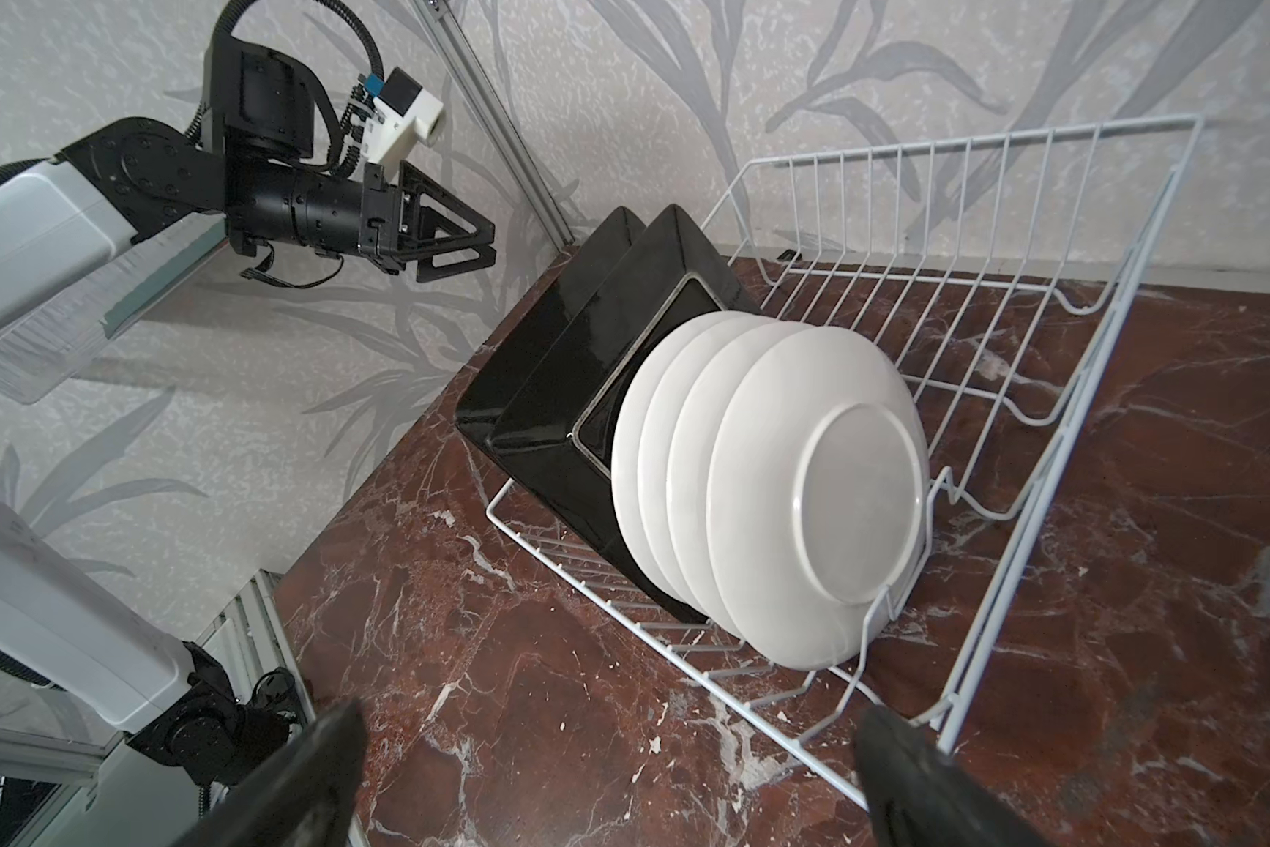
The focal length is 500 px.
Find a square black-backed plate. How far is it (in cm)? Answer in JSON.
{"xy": [525, 345], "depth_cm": 35.4}
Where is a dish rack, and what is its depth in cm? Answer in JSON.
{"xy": [929, 242], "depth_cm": 51.3}
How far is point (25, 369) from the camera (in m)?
0.477
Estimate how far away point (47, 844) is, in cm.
63.1
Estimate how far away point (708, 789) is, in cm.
33.8
